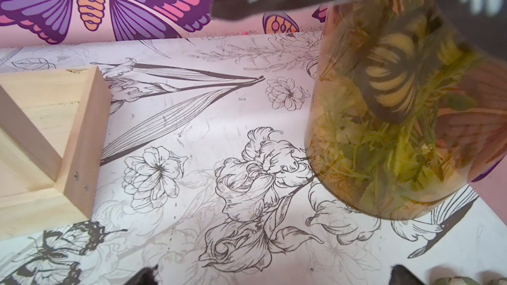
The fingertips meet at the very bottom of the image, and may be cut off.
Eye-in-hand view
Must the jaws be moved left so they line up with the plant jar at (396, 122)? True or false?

False

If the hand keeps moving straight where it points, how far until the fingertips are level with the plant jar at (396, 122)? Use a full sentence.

Counting only the direction the gripper points, the plant jar at (396, 122) is ahead of the jaw tips by 7.5 centimeters.

